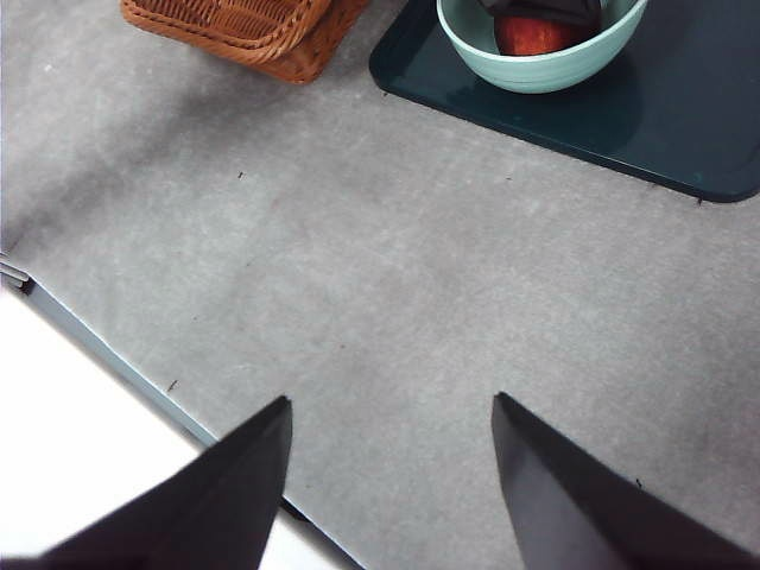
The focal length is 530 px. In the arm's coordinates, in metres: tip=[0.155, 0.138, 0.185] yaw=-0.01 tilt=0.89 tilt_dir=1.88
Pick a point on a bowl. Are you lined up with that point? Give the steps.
Bowl: pixel (466, 23)
Where the gripper would land if lowered straight down: (508, 487)
Offset right in the image: about 0.006 m (measured parallel to the ground, though from here the point appears left of the landing spot)
Offset up in the image: about 0.265 m
Image right, in the arm's axes = (cos(yaw), sin(yaw)) = (cos(-0.01), sin(-0.01)) = (1.000, -0.010)
Image up, in the arm's axes = (-sin(yaw), cos(yaw)) = (0.010, 1.000)
Move = offset right * image right + offset up * image up = 0.006 * (1.000, -0.010) + 0.265 * (0.010, 1.000) = (0.009, 0.265) m
Target = tip + move = (0.155, 0.138) + (0.009, 0.265) = (0.164, 0.403) m
Length of the move = sqrt(0.009^2 + 0.265^2) = 0.265 m
Lined up (within 0.02 m)? 0.265 >= 0.02, so no
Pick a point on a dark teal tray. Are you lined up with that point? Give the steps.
Dark teal tray: pixel (669, 115)
Where the gripper would land if lowered straight down: (508, 487)
Offset right in the image: about 0.110 m
Offset up in the image: about 0.197 m
Image right, in the arm's axes = (cos(yaw), sin(yaw)) = (cos(-0.01), sin(-0.01)) = (1.000, -0.010)
Image up, in the arm's axes = (-sin(yaw), cos(yaw)) = (0.010, 1.000)
Move = offset right * image right + offset up * image up = 0.110 * (1.000, -0.010) + 0.197 * (0.010, 1.000) = (0.112, 0.196) m
Target = tip + move = (0.155, 0.138) + (0.112, 0.196) = (0.267, 0.334) m
Length of the move = sqrt(0.112^2 + 0.196^2) = 0.226 m
Lined up (within 0.02 m)? 0.226 >= 0.02, so no
